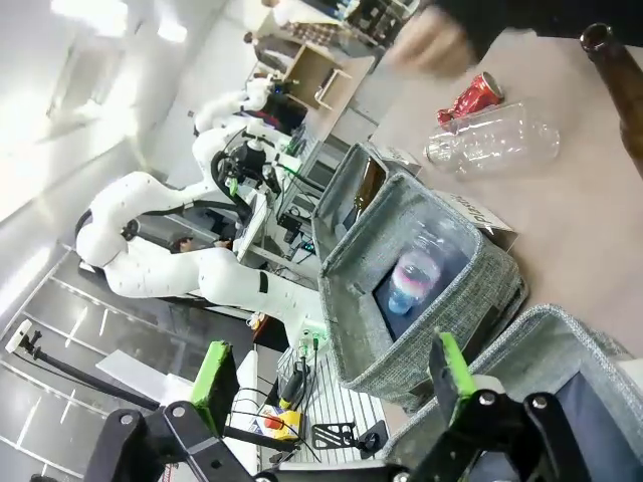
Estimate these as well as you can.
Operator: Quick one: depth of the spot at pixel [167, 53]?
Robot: ~3.68 meters
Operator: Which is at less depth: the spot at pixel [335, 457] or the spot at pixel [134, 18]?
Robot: the spot at pixel [335, 457]
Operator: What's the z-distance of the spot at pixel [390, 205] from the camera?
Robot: ~0.59 meters
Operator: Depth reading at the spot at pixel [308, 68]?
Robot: ~2.40 meters
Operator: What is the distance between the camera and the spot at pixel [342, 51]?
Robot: ~5.30 meters
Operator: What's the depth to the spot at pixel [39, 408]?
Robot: ~2.39 meters
